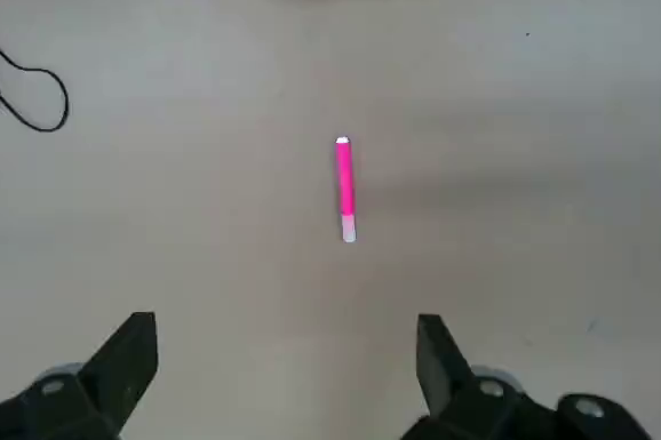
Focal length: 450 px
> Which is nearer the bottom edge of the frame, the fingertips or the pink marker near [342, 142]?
the fingertips
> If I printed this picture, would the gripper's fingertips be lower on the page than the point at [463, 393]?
no
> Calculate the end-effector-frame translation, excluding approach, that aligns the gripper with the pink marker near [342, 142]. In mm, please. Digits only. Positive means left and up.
(-37, 43)
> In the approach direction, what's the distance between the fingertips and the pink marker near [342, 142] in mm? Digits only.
396
